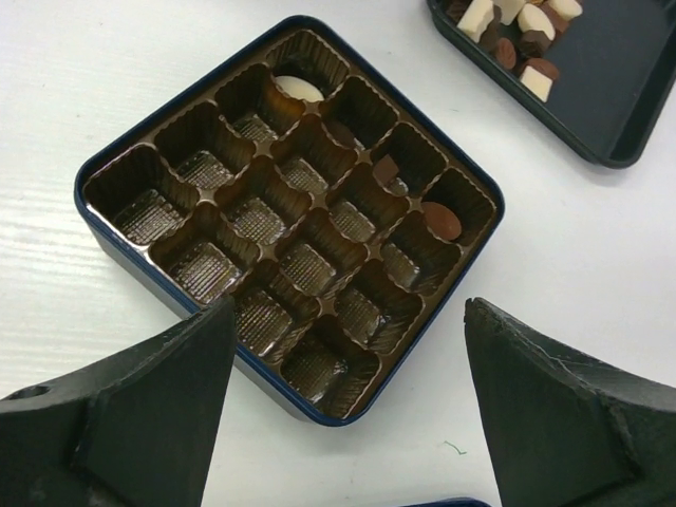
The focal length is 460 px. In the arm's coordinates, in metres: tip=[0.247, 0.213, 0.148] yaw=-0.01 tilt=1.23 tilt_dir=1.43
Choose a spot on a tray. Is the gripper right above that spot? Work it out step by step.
Tray: at (236, 205)
Spot straight below the gripper: (286, 343)
Gap right in the image ~ -0.030 m
Gap up in the image ~ 0.088 m
Image right, in the arm's axes = (cos(yaw), sin(yaw)) = (cos(-0.01), sin(-0.01)) = (1.000, -0.010)
Image up, in the arm's axes = (-sin(yaw), cos(yaw)) = (0.010, 1.000)
Move = gap right * image right + gap up * image up = -0.030 * (1.000, -0.010) + 0.088 * (0.010, 1.000) = (-0.029, 0.088) m
Target = tip + move = (0.247, 0.213) + (-0.029, 0.088) = (0.218, 0.301) m
Length of the move = sqrt((-0.029)**2 + 0.088**2) = 0.093 m
Lined up (within 0.02 m)? 0.093 >= 0.02, so no
